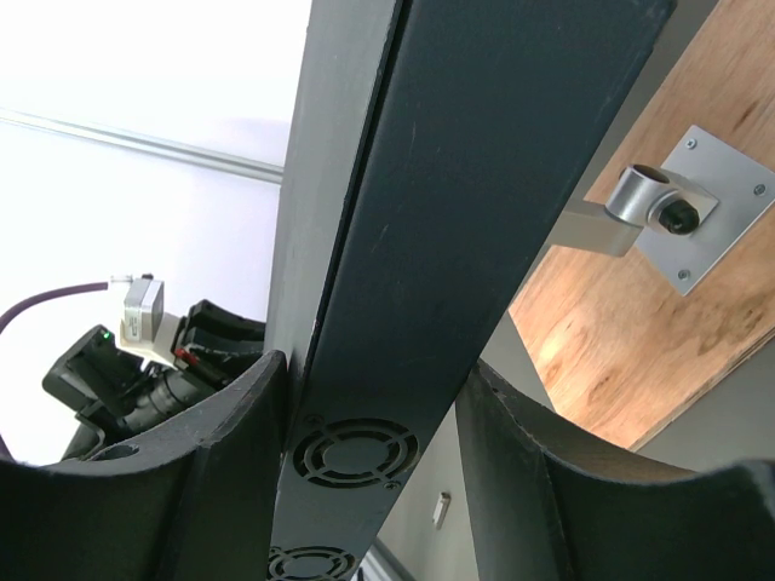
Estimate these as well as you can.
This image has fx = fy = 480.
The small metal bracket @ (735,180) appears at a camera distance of 335 mm.
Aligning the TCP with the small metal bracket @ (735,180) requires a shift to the right.
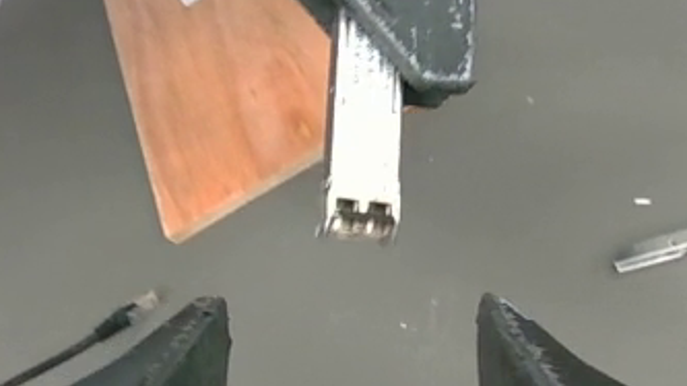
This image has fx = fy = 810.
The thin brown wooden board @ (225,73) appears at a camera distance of 561 mm.
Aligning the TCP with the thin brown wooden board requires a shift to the left.
